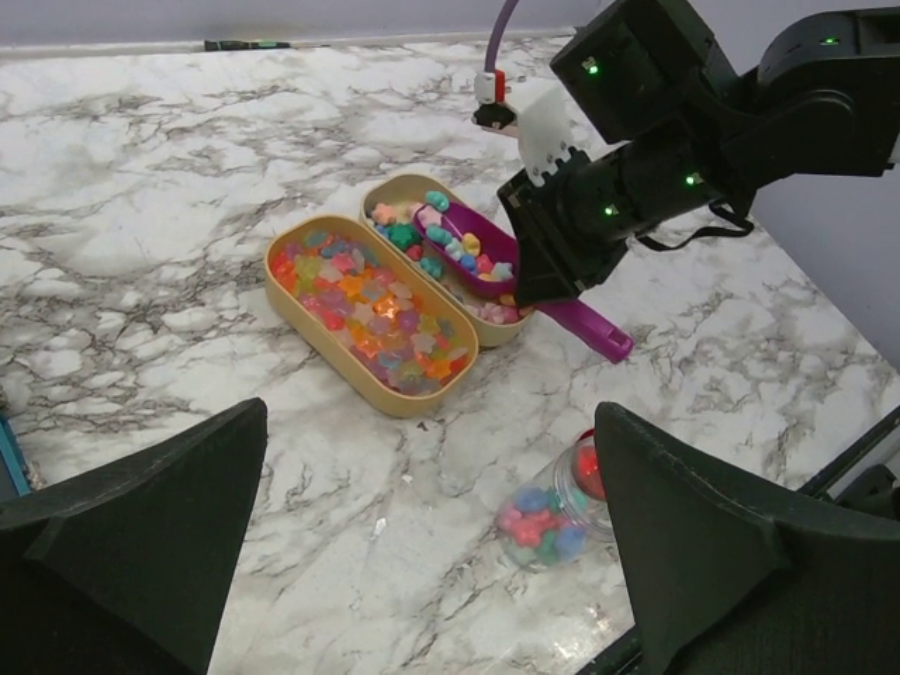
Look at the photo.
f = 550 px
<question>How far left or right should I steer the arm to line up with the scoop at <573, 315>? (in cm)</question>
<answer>right: 10.5 cm</answer>
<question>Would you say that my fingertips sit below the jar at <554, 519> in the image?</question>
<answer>no</answer>
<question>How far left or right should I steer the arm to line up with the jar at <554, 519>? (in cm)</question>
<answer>right: 7.7 cm</answer>
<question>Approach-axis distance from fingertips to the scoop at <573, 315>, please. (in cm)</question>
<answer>approx. 23.2 cm</answer>
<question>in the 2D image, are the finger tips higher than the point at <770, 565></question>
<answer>yes</answer>
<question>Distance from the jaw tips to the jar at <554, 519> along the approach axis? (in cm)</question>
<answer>approx. 7.1 cm</answer>
